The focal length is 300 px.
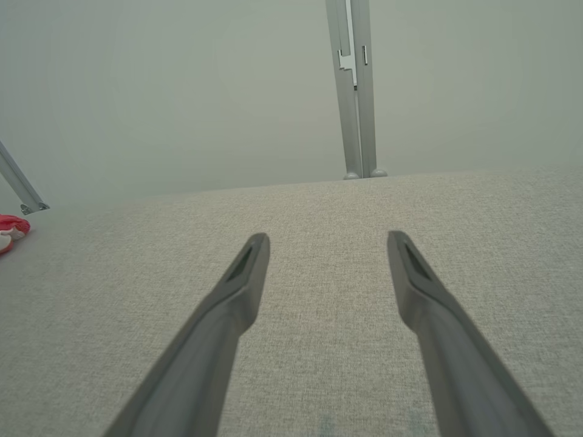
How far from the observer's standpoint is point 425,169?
0.686m

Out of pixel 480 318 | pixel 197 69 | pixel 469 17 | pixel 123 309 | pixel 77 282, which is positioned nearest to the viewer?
pixel 480 318

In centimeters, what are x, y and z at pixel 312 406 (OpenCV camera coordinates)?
(1.2, 11.0, 17.3)

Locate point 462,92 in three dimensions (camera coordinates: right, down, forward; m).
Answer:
(0.350, -0.258, 0.578)

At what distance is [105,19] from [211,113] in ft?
0.923

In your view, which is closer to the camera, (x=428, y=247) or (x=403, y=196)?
(x=428, y=247)

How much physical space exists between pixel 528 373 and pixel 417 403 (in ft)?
0.220

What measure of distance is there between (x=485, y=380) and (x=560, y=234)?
10.63 inches

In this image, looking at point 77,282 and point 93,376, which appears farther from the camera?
point 77,282

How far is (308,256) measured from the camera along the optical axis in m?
0.280

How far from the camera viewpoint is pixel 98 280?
318 millimetres

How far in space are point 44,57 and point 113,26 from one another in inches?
8.56

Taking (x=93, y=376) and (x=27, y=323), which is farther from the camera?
(x=27, y=323)

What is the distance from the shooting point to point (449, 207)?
0.305 metres

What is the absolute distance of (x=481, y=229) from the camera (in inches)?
10.45

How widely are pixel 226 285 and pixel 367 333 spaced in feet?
0.482

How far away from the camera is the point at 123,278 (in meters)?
0.311

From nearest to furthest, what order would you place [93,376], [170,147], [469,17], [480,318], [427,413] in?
[427,413], [480,318], [93,376], [469,17], [170,147]

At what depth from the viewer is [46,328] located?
27.7 cm

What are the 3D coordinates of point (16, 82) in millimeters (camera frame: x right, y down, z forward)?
(-697, -344, 782)

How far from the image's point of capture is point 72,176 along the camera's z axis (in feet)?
3.036

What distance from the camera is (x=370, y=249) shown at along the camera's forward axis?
0.890 feet

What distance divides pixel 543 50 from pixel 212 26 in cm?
64.5
